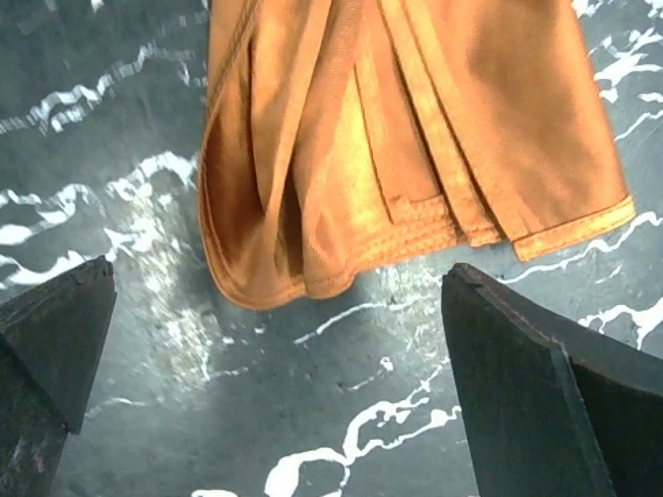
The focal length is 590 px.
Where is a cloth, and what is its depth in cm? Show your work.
Pixel: (409, 138)
Edge pixels: (206, 97), (578, 27)
Size in the image = √((578 - 206)² + (97 - 27)²) = 379 px
True size ≈ 14.2 cm
Distance from the camera = focal length × true size / size in the image = 590 × 14.2 / 379 = 22.1 cm
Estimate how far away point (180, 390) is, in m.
0.241
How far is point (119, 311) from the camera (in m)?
0.239
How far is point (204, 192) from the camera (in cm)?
22.2
